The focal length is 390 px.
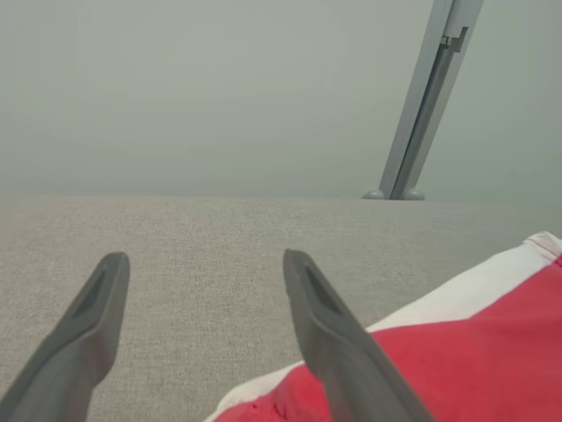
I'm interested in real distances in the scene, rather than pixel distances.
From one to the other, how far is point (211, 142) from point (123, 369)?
0.487 m

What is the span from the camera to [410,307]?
0.240 meters

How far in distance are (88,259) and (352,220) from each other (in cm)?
21.9

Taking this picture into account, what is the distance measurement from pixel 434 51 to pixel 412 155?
0.168 metres

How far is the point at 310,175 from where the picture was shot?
2.275ft

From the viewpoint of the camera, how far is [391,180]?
0.736m

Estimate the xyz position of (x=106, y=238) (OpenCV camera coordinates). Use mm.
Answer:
(-131, 20, 275)

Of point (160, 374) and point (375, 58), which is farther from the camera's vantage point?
point (375, 58)

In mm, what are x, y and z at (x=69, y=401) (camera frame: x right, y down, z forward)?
(-36, 33, 60)

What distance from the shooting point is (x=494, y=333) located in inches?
8.40

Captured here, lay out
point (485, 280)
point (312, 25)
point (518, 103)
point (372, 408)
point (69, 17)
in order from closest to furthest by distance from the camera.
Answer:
point (372, 408)
point (485, 280)
point (69, 17)
point (312, 25)
point (518, 103)

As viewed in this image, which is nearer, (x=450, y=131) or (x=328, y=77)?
(x=328, y=77)

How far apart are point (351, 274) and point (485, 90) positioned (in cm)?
55.3

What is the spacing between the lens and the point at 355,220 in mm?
350

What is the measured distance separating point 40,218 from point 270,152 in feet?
1.370

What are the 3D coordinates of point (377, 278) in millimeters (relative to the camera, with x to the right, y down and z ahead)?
(64, 45, 270)

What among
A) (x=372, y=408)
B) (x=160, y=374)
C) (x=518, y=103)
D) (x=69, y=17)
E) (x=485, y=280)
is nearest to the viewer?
(x=372, y=408)

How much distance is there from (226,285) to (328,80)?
462 millimetres

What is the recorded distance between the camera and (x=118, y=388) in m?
0.165

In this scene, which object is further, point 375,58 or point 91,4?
point 375,58

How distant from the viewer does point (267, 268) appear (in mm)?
266

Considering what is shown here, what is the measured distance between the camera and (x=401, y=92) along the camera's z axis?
2.155ft

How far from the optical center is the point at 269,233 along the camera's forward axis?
311 mm
